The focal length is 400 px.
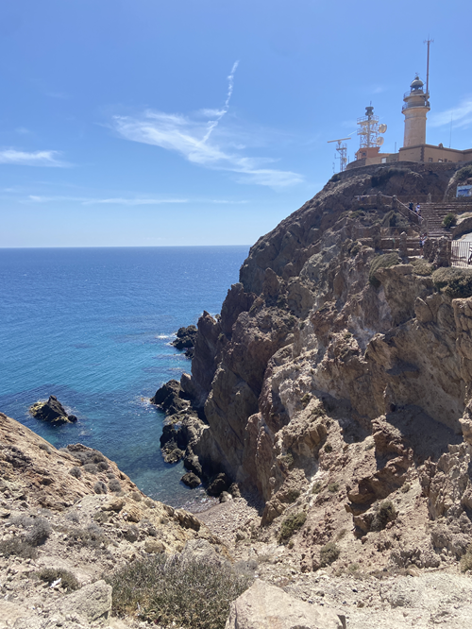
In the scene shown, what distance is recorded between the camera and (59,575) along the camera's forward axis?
9.83 meters

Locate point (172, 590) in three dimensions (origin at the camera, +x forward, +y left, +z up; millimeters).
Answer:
(9469, 1512, -6552)

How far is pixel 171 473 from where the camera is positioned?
36.6 m

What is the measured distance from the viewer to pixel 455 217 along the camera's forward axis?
30516 mm

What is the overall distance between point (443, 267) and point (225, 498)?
23317 millimetres

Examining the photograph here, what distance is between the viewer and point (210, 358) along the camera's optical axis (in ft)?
172

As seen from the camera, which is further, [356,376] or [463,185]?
[463,185]

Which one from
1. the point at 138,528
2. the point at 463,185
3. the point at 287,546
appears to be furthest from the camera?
the point at 463,185

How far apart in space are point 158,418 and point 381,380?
32.3 meters

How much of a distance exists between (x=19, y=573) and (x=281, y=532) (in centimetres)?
1229

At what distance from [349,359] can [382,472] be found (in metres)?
7.74

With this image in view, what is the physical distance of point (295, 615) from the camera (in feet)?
23.1

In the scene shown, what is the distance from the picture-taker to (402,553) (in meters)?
12.0

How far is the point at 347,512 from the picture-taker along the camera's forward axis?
16812 mm

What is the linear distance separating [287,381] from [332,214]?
26.6m

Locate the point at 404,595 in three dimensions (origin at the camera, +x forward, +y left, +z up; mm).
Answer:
(9320, -3936, -6559)

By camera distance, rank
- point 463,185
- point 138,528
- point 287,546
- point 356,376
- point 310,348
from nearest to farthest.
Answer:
point 138,528
point 287,546
point 356,376
point 310,348
point 463,185

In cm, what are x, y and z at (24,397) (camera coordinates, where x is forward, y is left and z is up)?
(4984, 2647, -1032)

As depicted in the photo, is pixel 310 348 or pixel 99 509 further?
pixel 310 348

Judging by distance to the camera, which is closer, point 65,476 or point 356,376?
point 65,476

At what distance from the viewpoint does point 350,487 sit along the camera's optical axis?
1731cm

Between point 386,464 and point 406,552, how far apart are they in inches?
205

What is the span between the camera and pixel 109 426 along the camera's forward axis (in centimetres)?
4416
